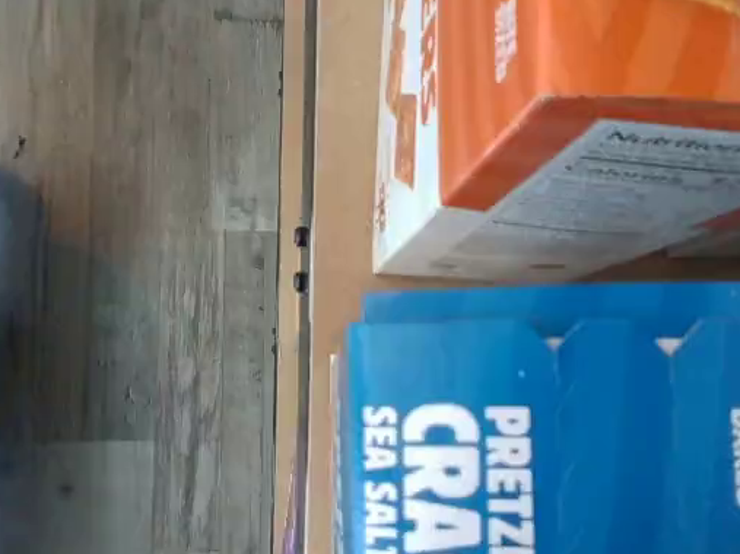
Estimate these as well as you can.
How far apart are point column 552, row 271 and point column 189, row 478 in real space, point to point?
About 79.7 centimeters

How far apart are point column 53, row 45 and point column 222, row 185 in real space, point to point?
About 26.0 centimeters

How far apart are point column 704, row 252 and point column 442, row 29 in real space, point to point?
About 15.4 centimeters

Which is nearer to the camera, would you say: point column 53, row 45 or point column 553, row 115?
Point column 553, row 115

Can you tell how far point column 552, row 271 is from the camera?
About 29.8 centimeters

